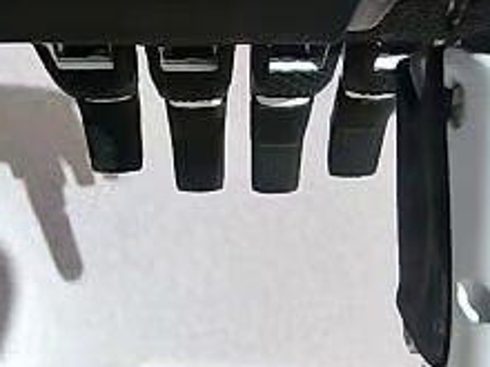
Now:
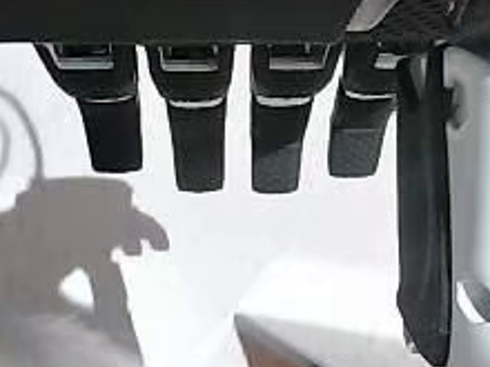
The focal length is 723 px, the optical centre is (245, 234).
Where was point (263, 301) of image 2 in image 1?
out of view
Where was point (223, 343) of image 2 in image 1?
out of view
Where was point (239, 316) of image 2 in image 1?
out of view
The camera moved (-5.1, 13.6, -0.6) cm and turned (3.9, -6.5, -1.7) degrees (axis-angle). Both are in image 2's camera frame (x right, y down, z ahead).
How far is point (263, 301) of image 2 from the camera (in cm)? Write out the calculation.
Same point in image 1: out of view, so can't triangulate
Estimated depth ≈ 64.6 cm
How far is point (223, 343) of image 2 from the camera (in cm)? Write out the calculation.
Same point in image 1: out of view, so can't triangulate
Estimated depth ≈ 63.5 cm
